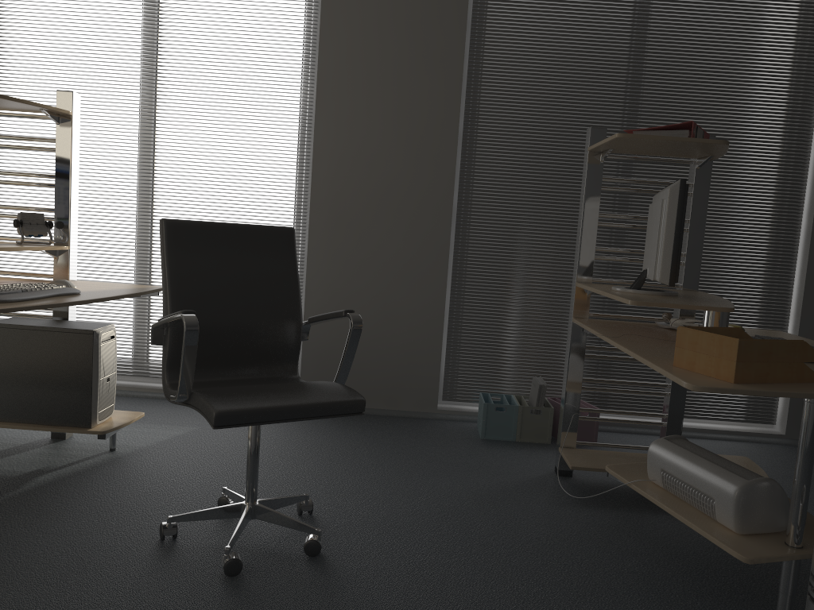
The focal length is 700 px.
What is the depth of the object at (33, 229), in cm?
303.7
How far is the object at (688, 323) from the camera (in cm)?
301.5
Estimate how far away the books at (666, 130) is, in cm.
283.9
